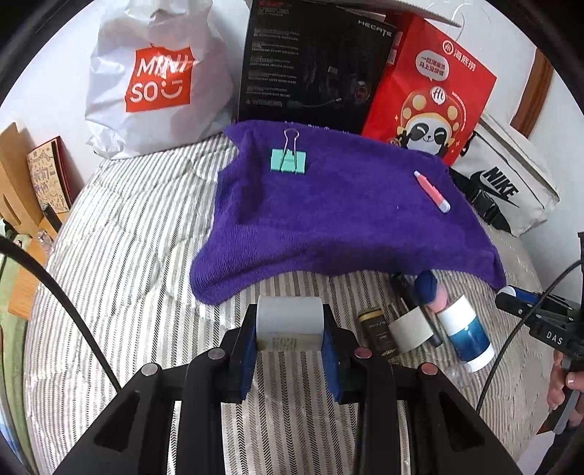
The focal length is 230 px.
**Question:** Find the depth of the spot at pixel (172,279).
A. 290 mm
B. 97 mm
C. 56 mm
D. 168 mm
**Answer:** D

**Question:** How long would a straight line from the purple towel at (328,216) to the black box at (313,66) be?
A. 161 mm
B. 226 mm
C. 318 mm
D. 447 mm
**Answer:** B

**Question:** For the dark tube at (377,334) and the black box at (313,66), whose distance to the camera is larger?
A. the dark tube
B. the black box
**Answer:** B

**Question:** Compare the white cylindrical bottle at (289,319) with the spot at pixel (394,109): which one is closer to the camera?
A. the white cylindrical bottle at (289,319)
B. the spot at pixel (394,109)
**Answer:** A

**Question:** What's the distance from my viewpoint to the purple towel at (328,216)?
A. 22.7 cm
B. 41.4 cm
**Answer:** A

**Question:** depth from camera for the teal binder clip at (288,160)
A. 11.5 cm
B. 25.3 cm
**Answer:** B

